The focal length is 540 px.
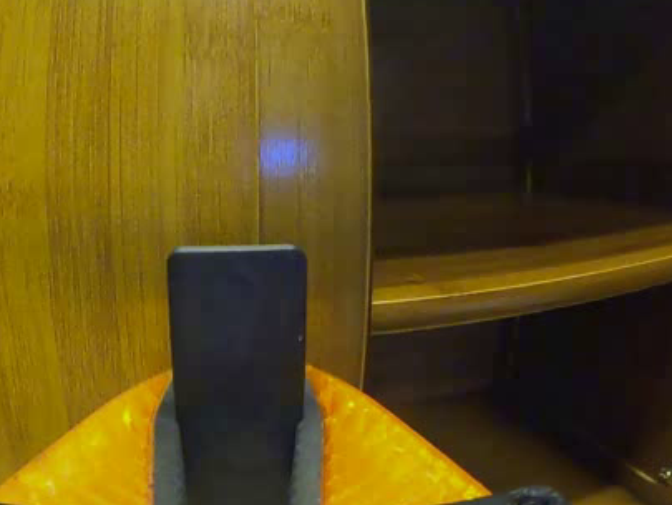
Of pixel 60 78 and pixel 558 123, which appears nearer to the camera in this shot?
pixel 60 78

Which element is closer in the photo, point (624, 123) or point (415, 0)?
point (624, 123)

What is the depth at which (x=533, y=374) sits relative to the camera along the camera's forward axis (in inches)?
20.65

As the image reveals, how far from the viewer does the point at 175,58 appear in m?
0.13

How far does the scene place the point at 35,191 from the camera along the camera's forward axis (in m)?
0.13

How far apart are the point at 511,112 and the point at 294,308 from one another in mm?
496

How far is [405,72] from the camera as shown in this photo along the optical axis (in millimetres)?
503

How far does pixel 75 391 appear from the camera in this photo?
0.489ft

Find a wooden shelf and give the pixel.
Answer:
(576, 251)

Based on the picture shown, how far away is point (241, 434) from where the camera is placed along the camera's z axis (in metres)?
0.12

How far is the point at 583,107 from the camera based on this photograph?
43.6 cm

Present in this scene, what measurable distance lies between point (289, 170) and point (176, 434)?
86 millimetres

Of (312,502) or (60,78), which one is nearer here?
(312,502)

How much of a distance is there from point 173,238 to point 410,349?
0.47m

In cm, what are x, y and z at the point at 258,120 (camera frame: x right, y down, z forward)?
(-2.1, -4.2, 14.3)

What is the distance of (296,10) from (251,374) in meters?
0.11

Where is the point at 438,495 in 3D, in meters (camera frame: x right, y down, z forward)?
(0.022, 0.055, 0.094)

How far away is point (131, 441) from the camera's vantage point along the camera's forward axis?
10.8cm
